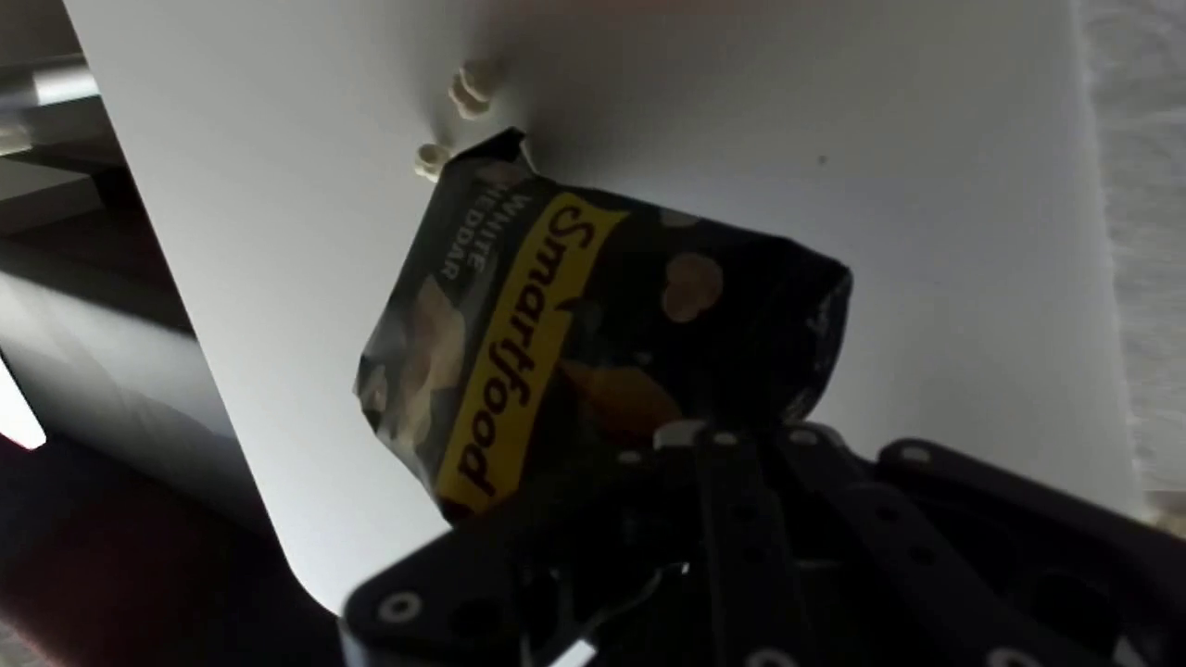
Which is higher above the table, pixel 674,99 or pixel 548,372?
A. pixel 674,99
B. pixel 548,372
B. pixel 548,372
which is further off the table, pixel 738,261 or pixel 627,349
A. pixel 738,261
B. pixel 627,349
B. pixel 627,349
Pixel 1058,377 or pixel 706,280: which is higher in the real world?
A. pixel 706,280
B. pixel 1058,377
A. pixel 706,280
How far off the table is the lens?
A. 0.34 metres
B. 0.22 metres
B. 0.22 metres
